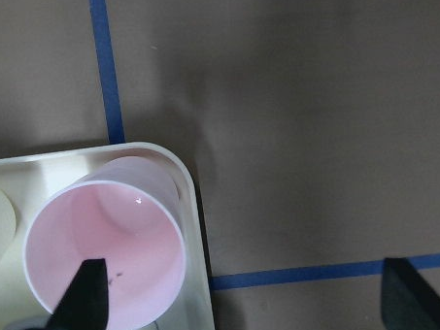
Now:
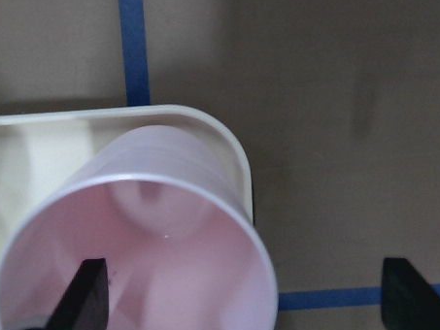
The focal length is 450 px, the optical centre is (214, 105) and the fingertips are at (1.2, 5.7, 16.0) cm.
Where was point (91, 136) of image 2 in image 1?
[86, 166]
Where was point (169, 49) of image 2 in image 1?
[136, 103]
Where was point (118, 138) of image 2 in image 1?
[103, 166]
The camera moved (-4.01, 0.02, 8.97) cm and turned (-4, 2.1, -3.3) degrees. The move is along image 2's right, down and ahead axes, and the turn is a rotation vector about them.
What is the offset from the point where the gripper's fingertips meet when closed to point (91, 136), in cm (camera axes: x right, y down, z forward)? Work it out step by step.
Same point in image 1: (86, 166)
Lens distortion: small
Corrected for the turn = (86, 166) rotated by (4, -2.1, 3.3) degrees = (66, 127)
Disparity in x = 66 - 91 = -25 px
Pixels from centre = 66 - 214 = -148 px
Depth = (focal length * move right - pixels from centre * move ahead) / disparity = (450 * (-4.01) - (-148) * 8.97) / (-25) = (-1804.5 - (-1327.56)) / (-25) = -476.94 / (-25) = 19.1 cm
Right of the camera = (x - centre x) * depth / focal length = (91 - 214) * 19.1 / 450 = -5.2 cm
Down from the camera = (y - centre y) * depth / focal length = (136 - 105) * 19.1 / 450 = 1.3 cm
From the fingertips = (right, down, depth) - fingertips = (-5.2, 1.3, 19.1) - (1.2, 5.7, 16.0) = (-6.4, -4.4, 3.1) cm
Between the fingers? no
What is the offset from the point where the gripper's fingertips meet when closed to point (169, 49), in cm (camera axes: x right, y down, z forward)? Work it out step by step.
Same point in image 1: (136, 103)
Lens distortion: small
Corrected for the turn = (136, 103) rotated by (4, -2.1, 3.3) degrees = (120, 66)
Disparity in x = 120 - 169 = -49 px
Pixels from centre = 120 - 214 = -94 px
Depth = (focal length * move right - pixels from centre * move ahead) / disparity = (450 * (-4.01) - (-94) * 8.97) / (-49) = (-1804.5 - (-843.18)) / (-49) = -961.32 / (-49) = 19.6 cm
Right of the camera = (x - centre x) * depth / focal length = (169 - 214) * 19.6 / 450 = -2.0 cm
Down from the camera = (y - centre y) * depth / focal length = (49 - 105) * 19.6 / 450 = -2.4 cm
From the fingertips = (right, down, depth) - fingertips = (-2.0, -2.4, 19.6) - (1.2, 5.7, 16.0) = (-3.2, -8.1, 3.6) cm
Between the fingers? no
